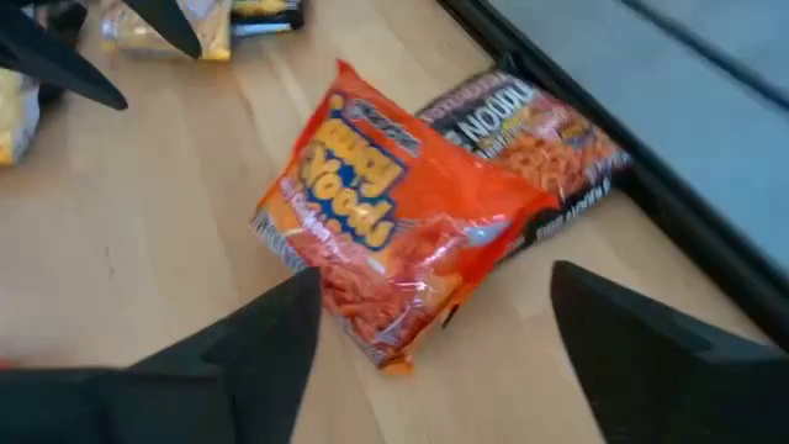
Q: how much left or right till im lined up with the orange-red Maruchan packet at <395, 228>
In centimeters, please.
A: 1.1 cm to the left
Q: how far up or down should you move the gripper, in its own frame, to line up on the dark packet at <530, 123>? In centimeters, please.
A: 2.8 cm up
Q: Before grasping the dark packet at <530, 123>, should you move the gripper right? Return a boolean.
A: true
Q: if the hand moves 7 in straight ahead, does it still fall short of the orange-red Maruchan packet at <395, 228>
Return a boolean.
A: false
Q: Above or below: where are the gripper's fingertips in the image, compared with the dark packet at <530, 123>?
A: below
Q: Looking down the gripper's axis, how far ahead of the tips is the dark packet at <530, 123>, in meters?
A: 0.140 m
